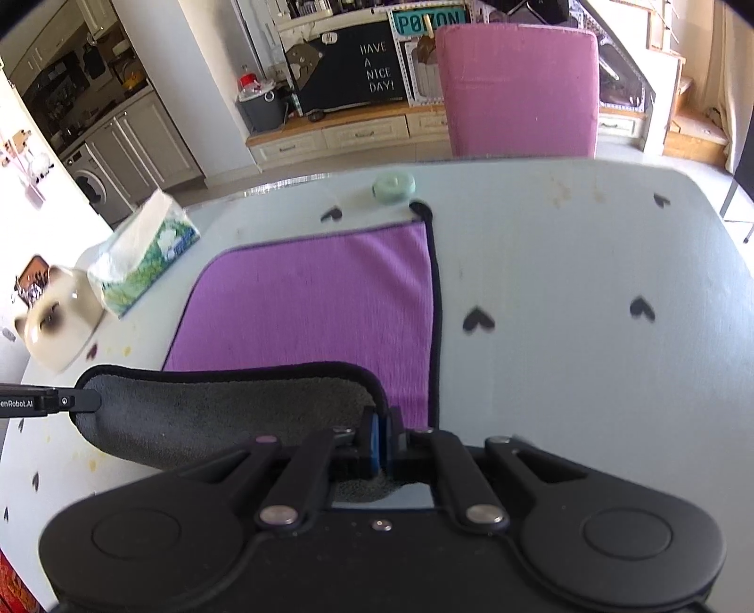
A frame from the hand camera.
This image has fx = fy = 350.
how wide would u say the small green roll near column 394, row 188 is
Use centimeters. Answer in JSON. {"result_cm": 5.3}
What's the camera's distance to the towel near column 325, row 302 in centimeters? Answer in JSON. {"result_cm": 32.9}
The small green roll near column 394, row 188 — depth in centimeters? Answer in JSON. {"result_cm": 39.4}
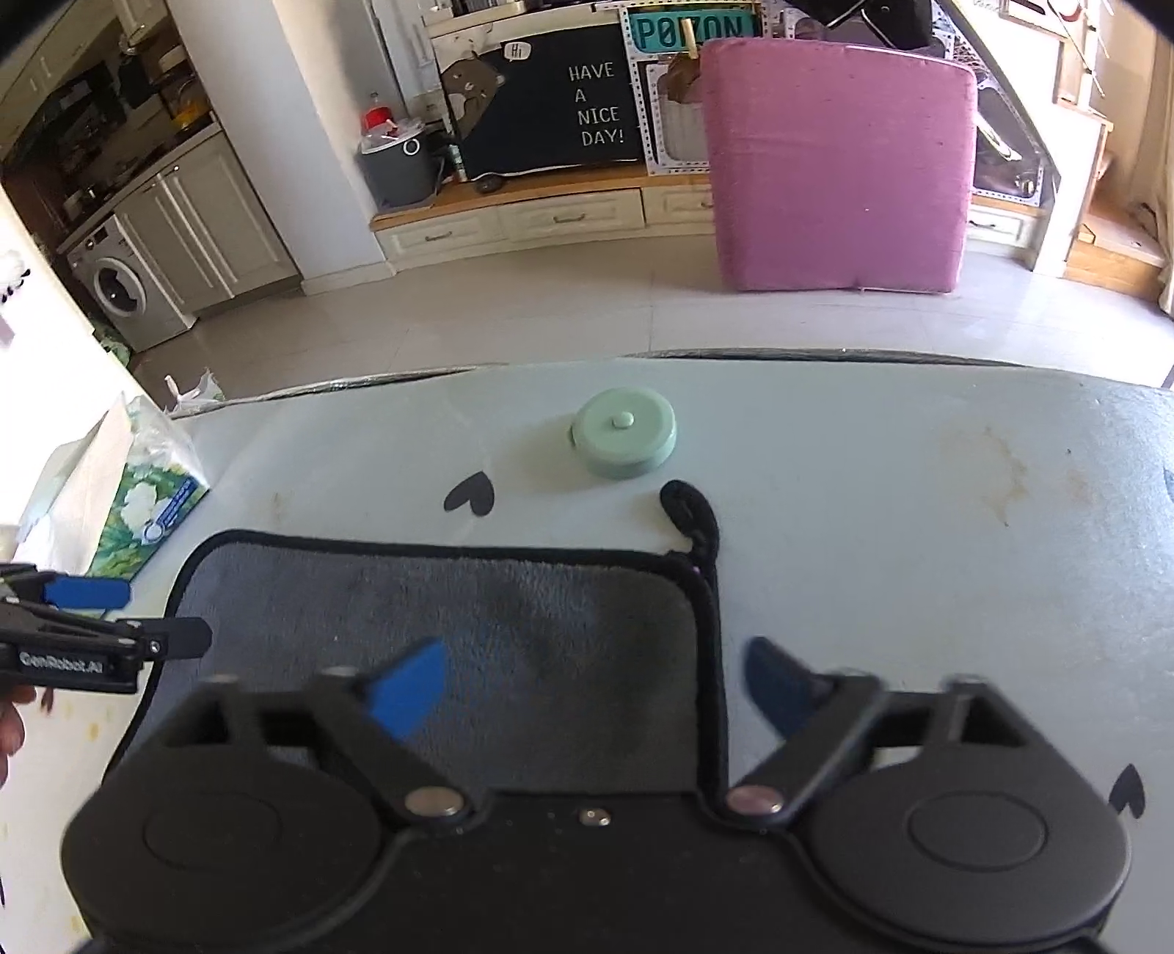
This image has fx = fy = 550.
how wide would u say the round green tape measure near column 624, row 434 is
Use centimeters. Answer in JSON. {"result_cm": 5.3}
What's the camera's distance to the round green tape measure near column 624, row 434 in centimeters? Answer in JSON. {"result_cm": 26.1}
